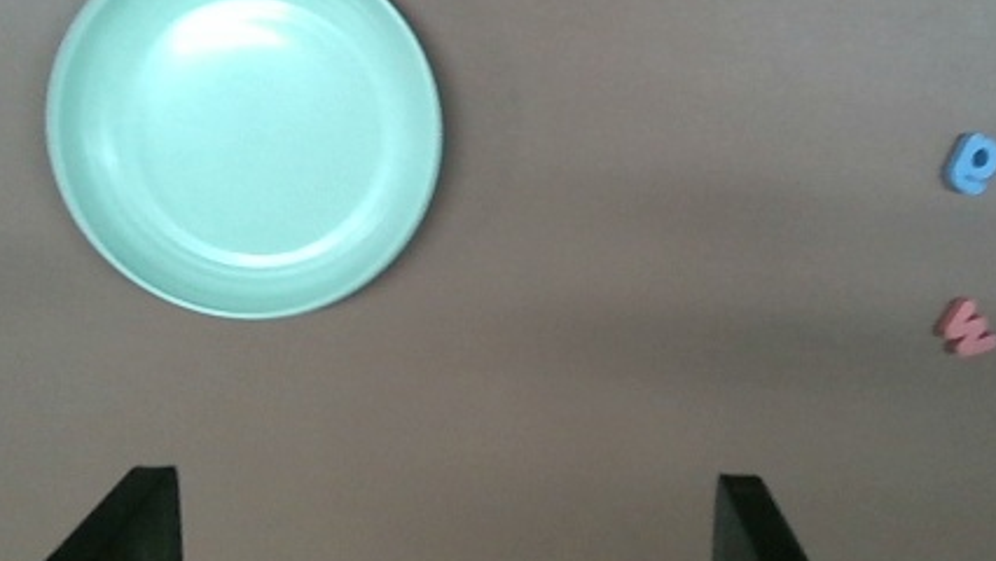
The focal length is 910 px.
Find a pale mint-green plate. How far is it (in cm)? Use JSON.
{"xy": [249, 125], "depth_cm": 48.9}
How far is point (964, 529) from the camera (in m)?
0.567
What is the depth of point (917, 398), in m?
0.551
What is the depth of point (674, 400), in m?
0.537
